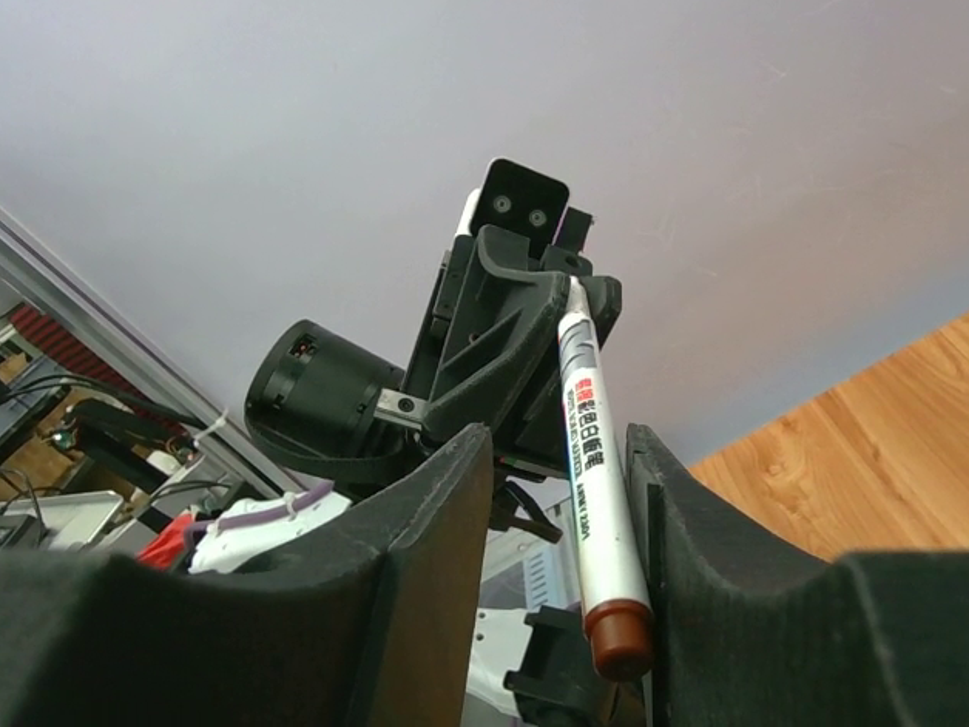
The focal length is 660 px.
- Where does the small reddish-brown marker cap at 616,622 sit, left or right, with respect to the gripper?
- Right.
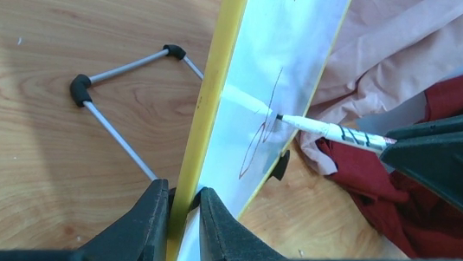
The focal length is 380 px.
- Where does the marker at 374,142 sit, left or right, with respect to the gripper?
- Right.
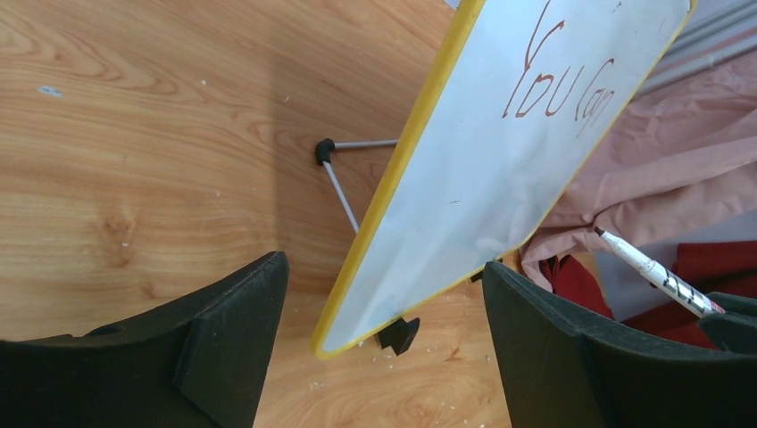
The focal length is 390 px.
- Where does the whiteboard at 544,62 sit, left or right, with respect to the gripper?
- Right.
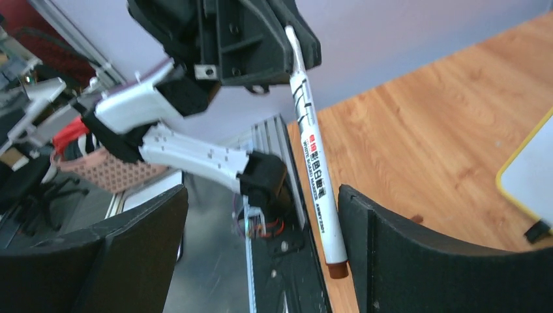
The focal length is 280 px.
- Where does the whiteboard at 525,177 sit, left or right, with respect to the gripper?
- Right.
